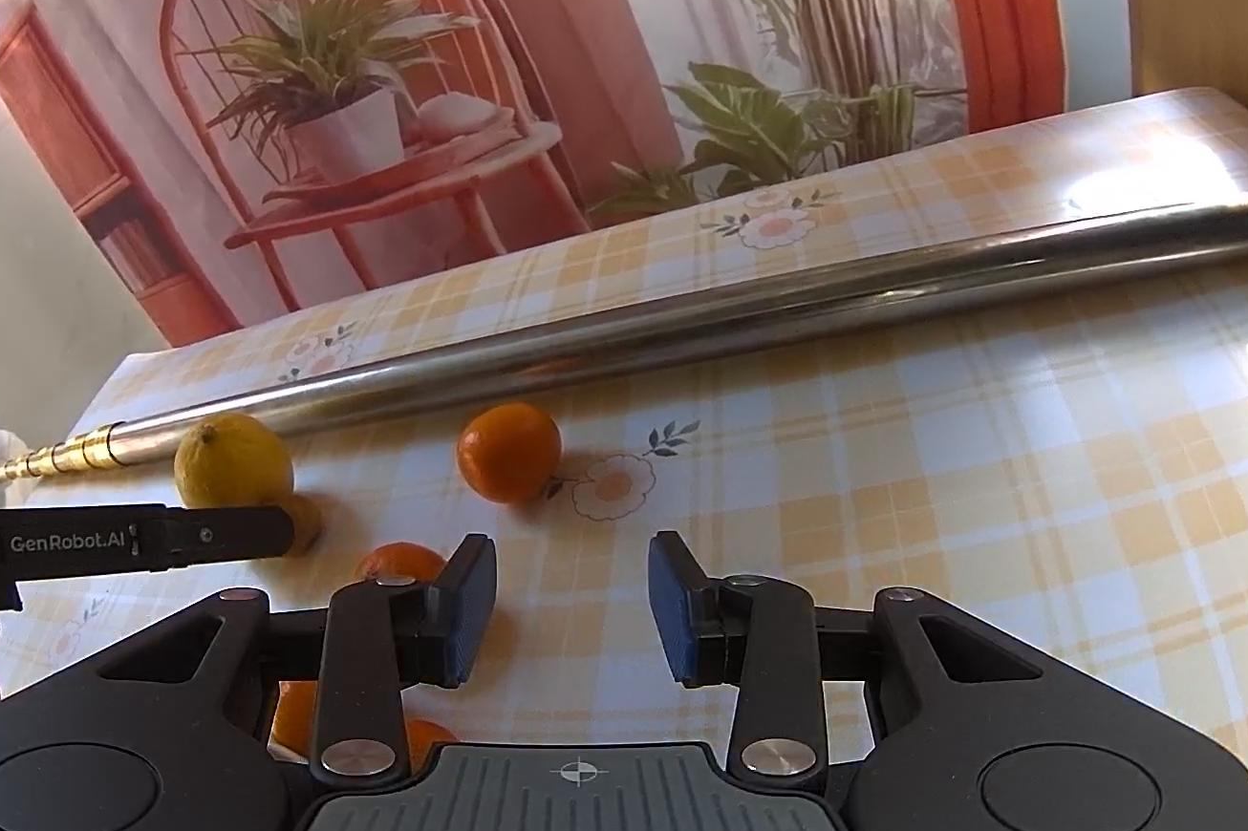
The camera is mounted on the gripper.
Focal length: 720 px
<question>With the mandarin as the reference, is the lemon to its left or right in the image?</question>
<answer>left</answer>
<question>Would you say the mandarin is narrower than 3 inches?</question>
<answer>yes</answer>
